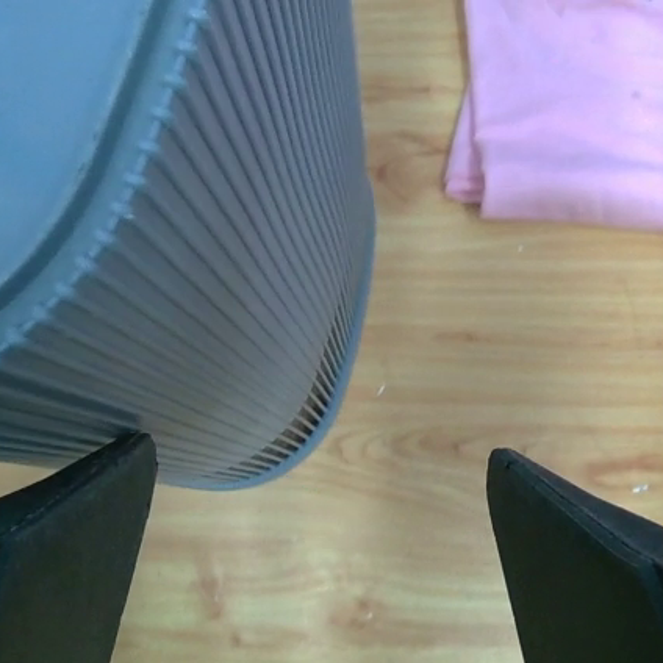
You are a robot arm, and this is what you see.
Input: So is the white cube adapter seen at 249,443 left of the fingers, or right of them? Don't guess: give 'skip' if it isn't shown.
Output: skip
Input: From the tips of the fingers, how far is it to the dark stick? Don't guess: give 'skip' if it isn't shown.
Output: skip
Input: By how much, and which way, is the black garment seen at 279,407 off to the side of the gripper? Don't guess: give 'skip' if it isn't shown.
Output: skip
